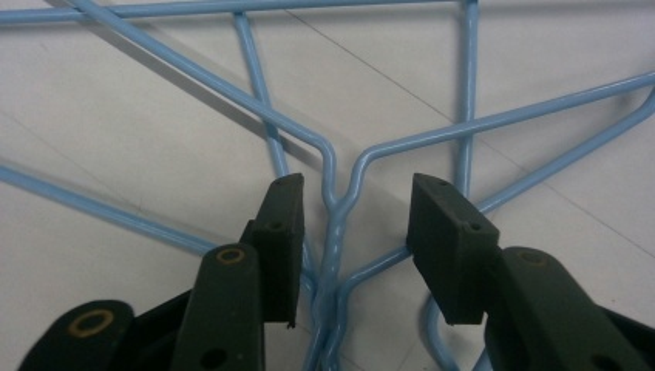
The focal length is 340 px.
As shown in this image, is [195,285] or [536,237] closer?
[195,285]

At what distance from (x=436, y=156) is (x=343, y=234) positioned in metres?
0.045

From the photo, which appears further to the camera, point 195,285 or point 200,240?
point 200,240

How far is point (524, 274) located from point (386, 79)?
87 mm

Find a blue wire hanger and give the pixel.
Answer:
(332,232)

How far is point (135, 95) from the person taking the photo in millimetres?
122

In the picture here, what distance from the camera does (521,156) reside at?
126 millimetres

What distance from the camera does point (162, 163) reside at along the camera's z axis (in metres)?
0.119

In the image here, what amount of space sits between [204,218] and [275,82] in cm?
5.6

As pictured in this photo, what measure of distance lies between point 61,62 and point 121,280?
0.083 meters

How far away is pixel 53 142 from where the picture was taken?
11.8cm

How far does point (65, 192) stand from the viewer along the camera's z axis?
0.115 meters

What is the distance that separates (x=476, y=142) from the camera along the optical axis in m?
0.126

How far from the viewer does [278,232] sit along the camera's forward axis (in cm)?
7.0

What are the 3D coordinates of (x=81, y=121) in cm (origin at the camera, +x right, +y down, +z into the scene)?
(-8.8, -2.3, 12.0)

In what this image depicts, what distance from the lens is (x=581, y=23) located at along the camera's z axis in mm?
134

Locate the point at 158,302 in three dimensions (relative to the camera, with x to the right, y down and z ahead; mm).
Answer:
(-57, 39, 113)
